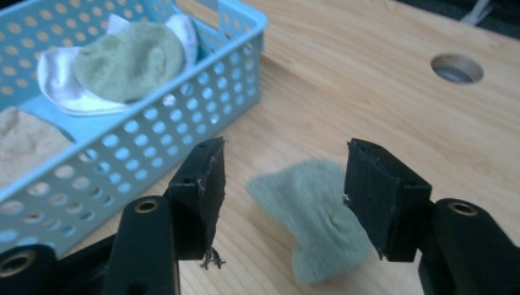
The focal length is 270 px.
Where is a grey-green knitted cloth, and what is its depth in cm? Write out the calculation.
Pixel: (298, 193)
Edges: (290, 167), (333, 274)
Apparent size = √((333 - 290)² + (274 - 167)²) = 115 px
Real size ≈ 8.0 cm
Distance = focal length · real size / apparent size = 270 · 8.0 / 115 = 18.8 cm
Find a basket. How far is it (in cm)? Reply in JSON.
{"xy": [133, 144], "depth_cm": 18.1}
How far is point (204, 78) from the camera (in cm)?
19.0
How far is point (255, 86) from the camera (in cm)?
24.8
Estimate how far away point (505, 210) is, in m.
0.193
